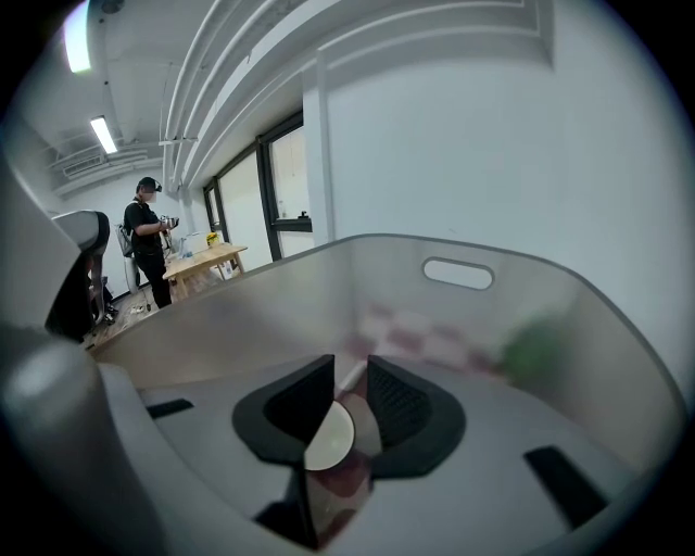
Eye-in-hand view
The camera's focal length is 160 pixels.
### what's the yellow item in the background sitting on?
The yellow item is on the wooden table.

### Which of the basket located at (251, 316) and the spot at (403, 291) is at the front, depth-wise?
the basket located at (251, 316)

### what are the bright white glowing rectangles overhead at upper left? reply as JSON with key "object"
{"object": "ceiling lights"}

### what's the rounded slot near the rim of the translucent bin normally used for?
gripping and carrying the bin

